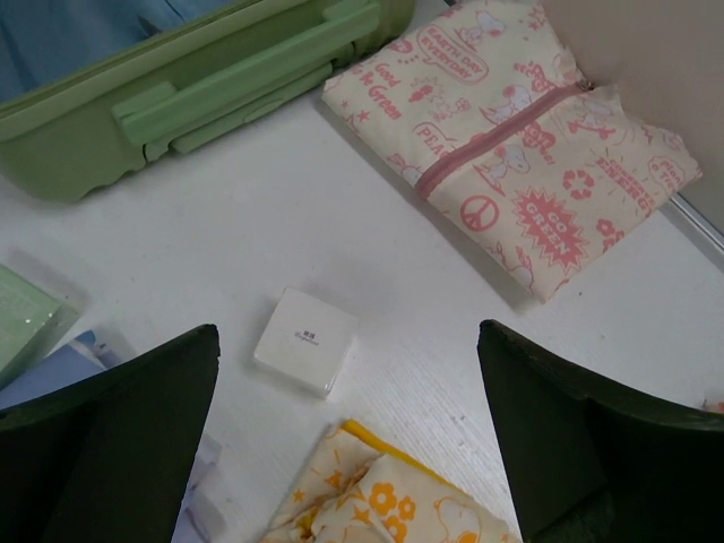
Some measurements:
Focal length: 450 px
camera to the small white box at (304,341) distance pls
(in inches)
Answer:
11.8
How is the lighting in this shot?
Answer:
Rather dim and muted.
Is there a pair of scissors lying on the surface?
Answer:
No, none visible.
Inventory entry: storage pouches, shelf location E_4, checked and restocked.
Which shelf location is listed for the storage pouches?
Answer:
The storage pouches are listed at shelf location E_4.
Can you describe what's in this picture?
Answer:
Two dark gripper fingers reach over a white surface holding a small white box, cartoon-printed fabric items in pink and yellow, and a green container with a handle.
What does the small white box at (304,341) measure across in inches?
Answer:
2.3
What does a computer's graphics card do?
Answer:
It processes and renders the images that are shown on the screen.
